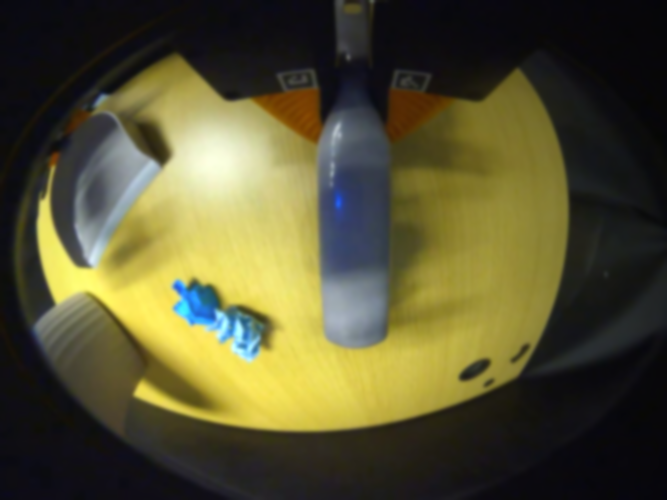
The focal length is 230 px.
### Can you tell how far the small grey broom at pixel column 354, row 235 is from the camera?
approximately 11.2 centimetres

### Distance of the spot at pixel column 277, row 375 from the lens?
approximately 21.5 centimetres

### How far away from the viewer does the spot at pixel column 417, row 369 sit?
approximately 21.2 centimetres

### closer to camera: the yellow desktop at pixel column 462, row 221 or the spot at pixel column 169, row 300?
the yellow desktop at pixel column 462, row 221

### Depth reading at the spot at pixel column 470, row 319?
approximately 19.3 centimetres

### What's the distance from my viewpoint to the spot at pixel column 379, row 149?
approximately 10.0 centimetres

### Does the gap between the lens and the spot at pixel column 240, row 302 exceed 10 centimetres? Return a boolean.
true

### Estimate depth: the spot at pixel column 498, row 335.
approximately 20.2 centimetres

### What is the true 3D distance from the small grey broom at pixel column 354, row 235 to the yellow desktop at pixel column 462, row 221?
approximately 11.4 centimetres

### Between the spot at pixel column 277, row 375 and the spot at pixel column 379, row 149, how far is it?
approximately 26.7 centimetres

